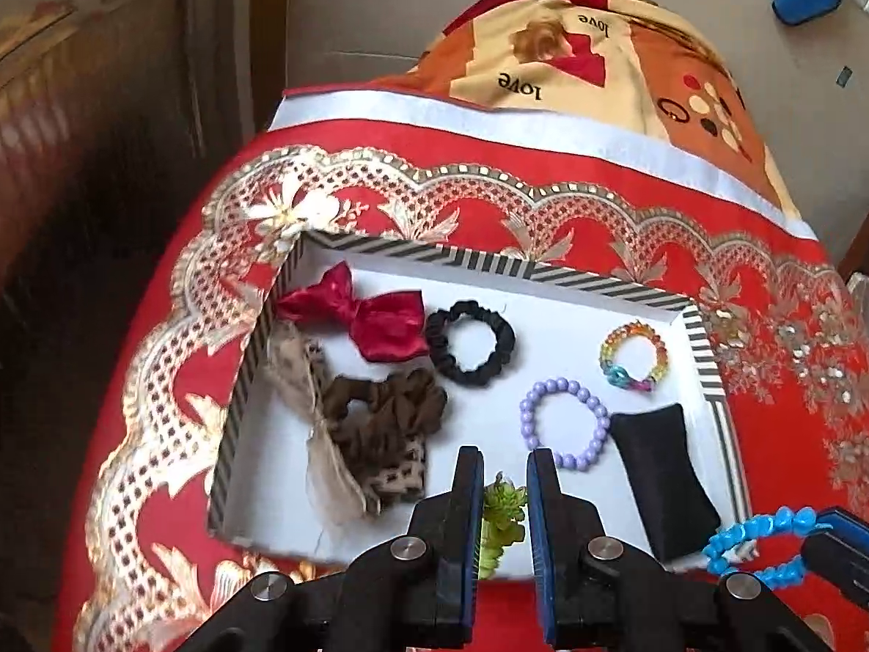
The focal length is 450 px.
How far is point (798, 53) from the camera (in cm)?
56.4
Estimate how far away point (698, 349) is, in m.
0.351
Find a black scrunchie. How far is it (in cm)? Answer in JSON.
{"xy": [435, 324], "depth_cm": 31.4}
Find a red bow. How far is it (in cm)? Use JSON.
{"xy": [383, 324], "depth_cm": 28.9}
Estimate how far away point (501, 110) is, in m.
0.427
